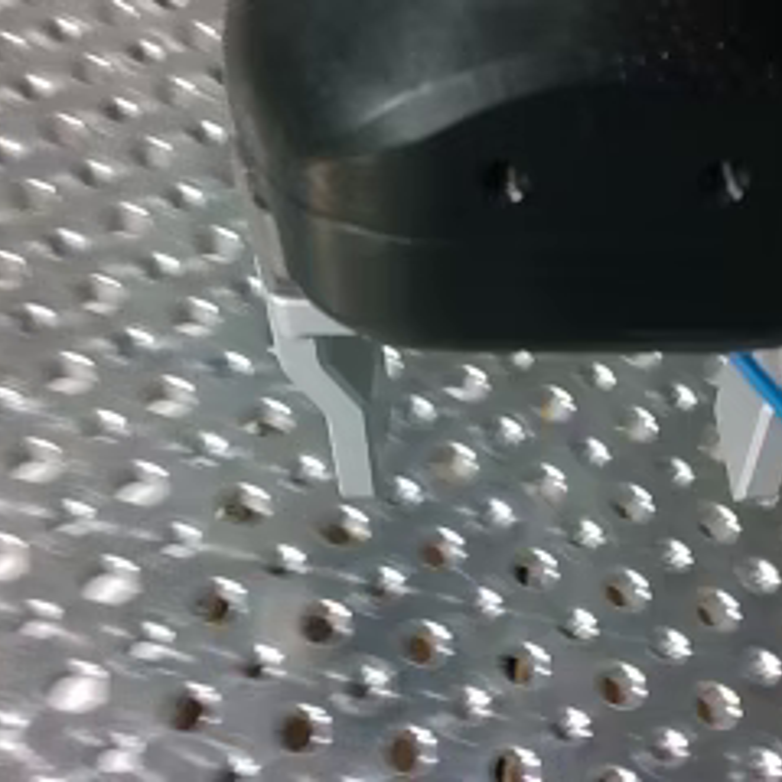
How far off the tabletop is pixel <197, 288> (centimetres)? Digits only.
0

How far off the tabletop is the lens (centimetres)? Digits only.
19

